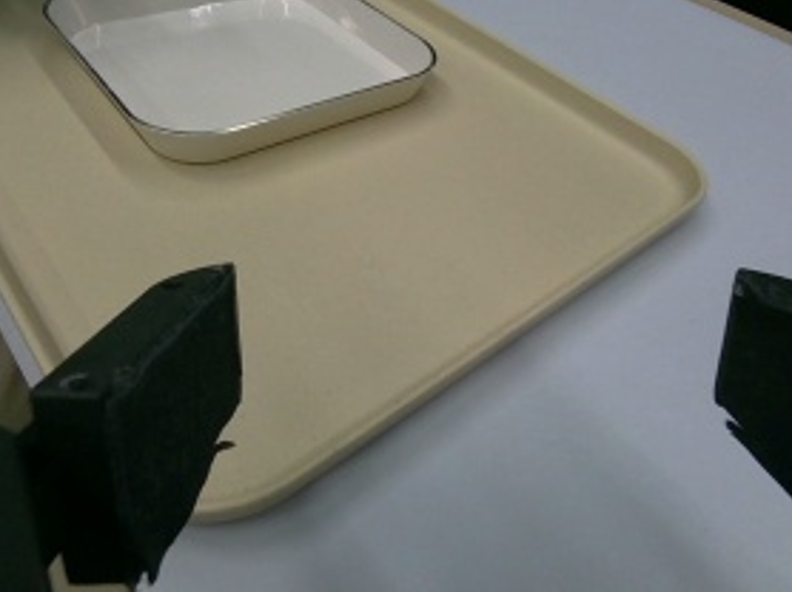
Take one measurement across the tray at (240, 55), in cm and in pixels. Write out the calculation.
Actual span ≈ 15.8 cm
Edge pixels: (101, 80), (415, 36)
Span in pixels = √((415 - 101)² + (80 - 36)²) = 317 px
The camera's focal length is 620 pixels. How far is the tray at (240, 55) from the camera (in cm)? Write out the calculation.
Distance from the camera = focal length · actual span / span in pixels = 620 · 15.8 / 317 = 30.9 cm
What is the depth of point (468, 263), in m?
0.23
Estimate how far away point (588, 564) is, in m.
0.16
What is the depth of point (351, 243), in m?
0.23
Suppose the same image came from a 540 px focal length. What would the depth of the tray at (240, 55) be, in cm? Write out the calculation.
Distance from the camera = focal length · actual span / span in pixels = 540 · 15.8 / 317 = 26.9 cm
